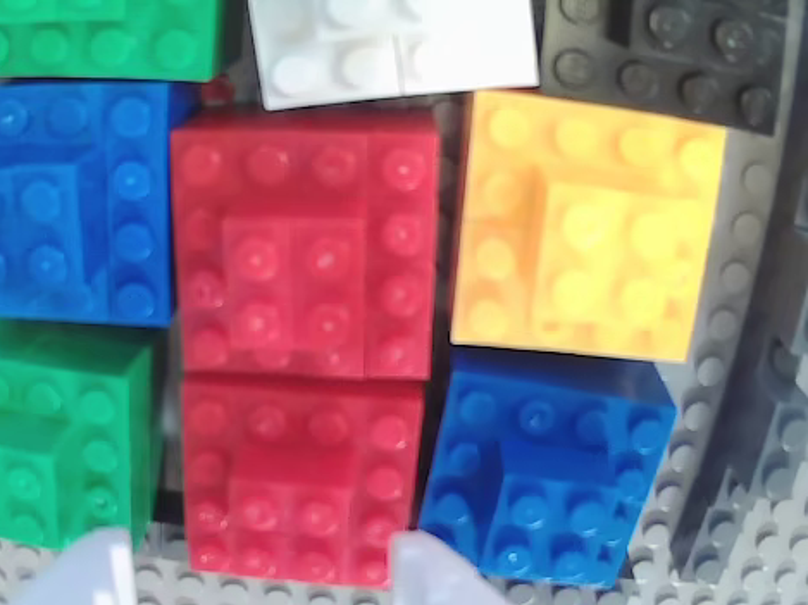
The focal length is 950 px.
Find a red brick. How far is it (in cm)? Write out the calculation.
Position in the image: (298, 476)
Edge pixels: (184, 476), (413, 486)
Apparent size = √((413 − 184)² + (486 − 476)²) = 229 px
Actual size ≈ 3.2 cm
Distance = focal length × actual size / apparent size = 950 × 3.2 / 229 = 13.3 cm
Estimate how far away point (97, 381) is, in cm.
12.6
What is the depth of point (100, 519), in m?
0.138
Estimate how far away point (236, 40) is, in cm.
11.9
